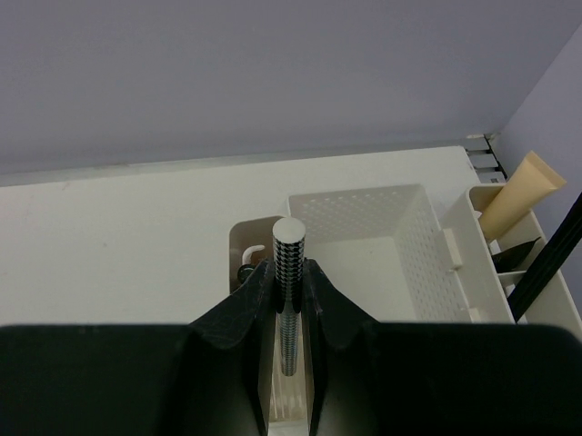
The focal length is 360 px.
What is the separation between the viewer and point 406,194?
0.314m

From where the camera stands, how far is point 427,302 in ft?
1.027

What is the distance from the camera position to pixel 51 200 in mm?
403

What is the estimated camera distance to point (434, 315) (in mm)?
303

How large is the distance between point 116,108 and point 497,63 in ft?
1.357

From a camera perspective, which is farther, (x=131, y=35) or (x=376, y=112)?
(x=376, y=112)

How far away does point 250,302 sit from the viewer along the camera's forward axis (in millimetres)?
95

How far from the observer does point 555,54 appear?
0.384m

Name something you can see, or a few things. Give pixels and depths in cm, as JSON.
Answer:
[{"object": "white box", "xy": [427, 227], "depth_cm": 29.8}, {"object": "tan tube", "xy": [517, 192], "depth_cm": 23.6}, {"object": "slim patterned tube", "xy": [289, 235], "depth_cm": 11.3}, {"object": "black pencil", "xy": [546, 254], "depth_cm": 21.6}]

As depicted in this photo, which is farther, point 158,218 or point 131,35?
point 158,218

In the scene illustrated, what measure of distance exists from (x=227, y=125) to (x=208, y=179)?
0.219 ft

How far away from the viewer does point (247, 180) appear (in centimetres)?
42.3

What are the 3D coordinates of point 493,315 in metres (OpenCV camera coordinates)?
(0.130, 0.062, 0.224)

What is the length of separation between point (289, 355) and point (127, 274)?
24.6 centimetres

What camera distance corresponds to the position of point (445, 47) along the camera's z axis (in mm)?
360

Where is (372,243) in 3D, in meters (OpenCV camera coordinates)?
(0.090, 0.029, 0.380)

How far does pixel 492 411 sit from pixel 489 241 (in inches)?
10.69

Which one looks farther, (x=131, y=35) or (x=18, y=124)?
(x=18, y=124)
